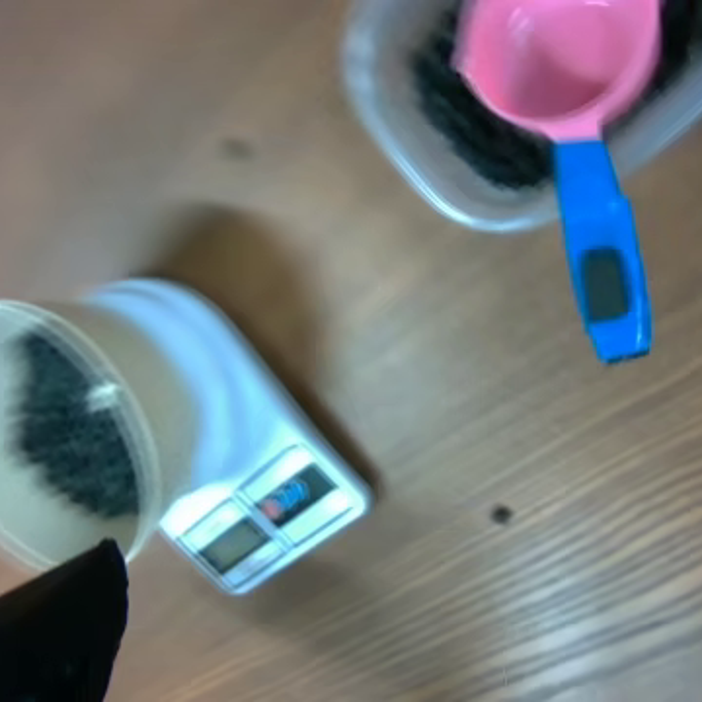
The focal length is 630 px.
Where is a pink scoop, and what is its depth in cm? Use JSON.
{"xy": [554, 61], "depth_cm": 25.2}
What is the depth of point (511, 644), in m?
0.410
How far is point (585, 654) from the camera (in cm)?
39.4
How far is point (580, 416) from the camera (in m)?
0.347
